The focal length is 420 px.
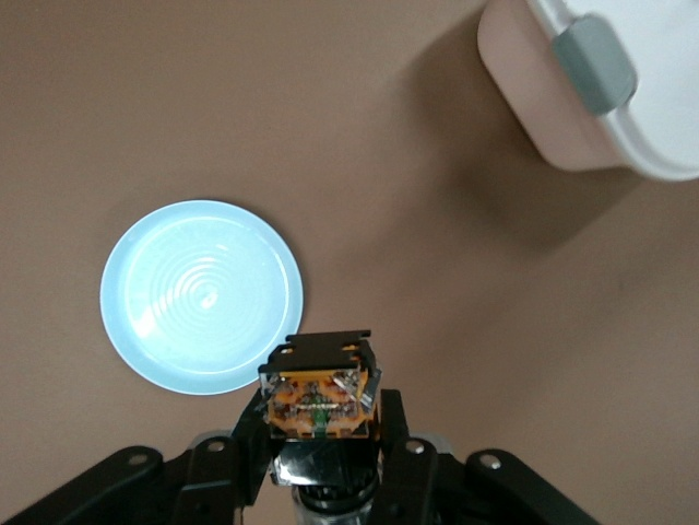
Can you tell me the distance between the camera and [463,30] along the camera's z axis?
1.416ft

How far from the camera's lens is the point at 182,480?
0.108 m

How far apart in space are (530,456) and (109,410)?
17.86 inches

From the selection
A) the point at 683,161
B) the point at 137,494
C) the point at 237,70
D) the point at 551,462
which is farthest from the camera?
the point at 551,462

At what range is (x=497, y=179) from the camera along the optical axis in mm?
450

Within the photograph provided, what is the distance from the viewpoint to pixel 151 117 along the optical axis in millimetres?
396

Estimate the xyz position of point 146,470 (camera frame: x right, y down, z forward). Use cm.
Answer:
(-5.1, 5.1, 10.5)

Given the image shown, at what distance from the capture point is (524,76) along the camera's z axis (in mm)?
372

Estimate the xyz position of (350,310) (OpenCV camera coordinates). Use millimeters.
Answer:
(-3, 44, 438)

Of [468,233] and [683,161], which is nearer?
[683,161]

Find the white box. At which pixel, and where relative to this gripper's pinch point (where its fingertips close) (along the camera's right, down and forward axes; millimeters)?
[612,88], offset (191, -187, 128)

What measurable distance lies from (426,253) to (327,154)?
0.470ft

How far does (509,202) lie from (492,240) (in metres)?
0.044

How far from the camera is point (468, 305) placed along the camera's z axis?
0.456 metres

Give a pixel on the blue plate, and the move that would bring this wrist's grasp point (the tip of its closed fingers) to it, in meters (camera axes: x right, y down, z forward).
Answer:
(202,295), offset (-0.135, -0.035, 0.245)

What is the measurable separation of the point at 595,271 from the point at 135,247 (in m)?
0.484

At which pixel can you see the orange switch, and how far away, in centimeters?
(321, 395), 12.1 centimeters

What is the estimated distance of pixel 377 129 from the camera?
0.427 m

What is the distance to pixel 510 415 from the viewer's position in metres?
0.474

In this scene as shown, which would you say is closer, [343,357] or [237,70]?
[343,357]
